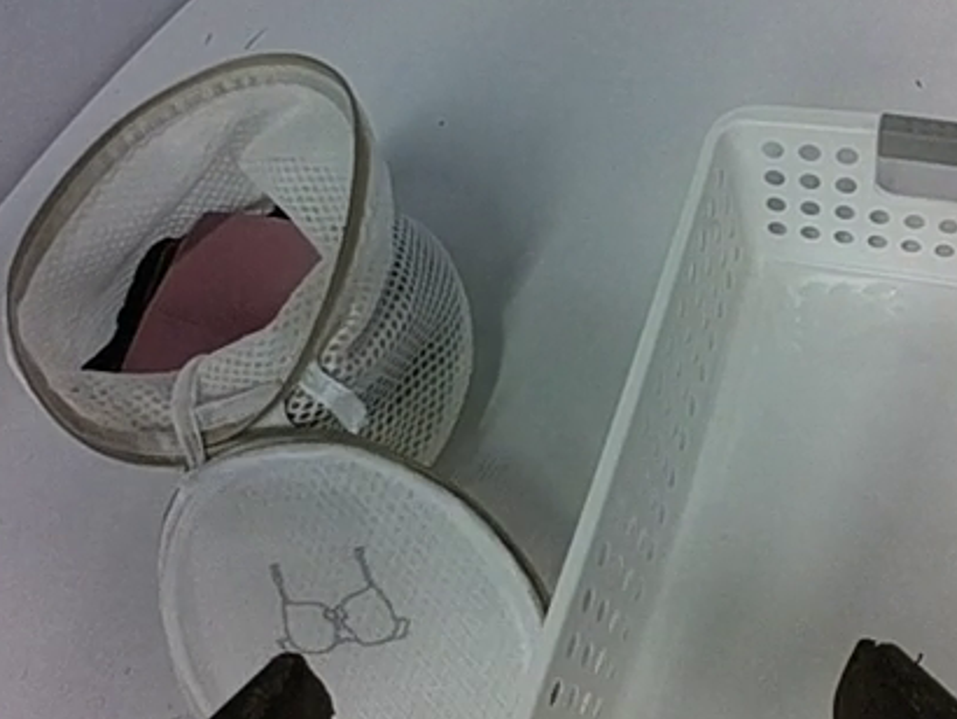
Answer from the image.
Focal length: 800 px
Q1. Relative to the gripper, is the round lid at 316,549 on the right? Yes or no?
A1. No

Q2. Is the pink garment at 239,267 to be moved right or left in the image to line up with the gripper, which stays still?
A2. Right

Q3. Image-space vertical direction of the pink garment at 239,267 relative to the round lid: up or down?
A3. Up

Q4. Is the basket at 362,351 close enough for the gripper's fingertips, given they can travel 0.13 metres at most? Yes or no?
A4. No

